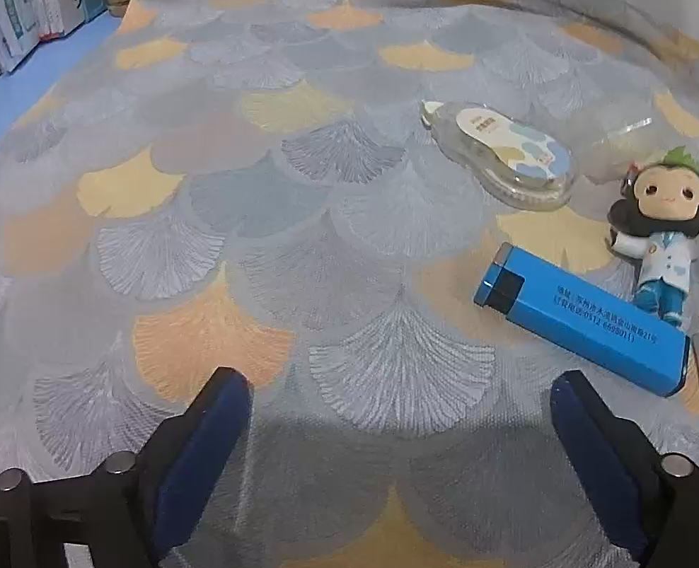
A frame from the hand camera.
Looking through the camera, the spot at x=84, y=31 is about 11.4 in away.
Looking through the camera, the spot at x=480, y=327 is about 5.4 in away.
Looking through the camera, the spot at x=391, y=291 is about 5.7 in away.
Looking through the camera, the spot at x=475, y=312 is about 5.5 in away.
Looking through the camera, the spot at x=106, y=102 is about 8.4 in away.
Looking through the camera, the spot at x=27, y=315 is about 5.3 in away.
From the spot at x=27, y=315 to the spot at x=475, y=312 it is 6.5 in.
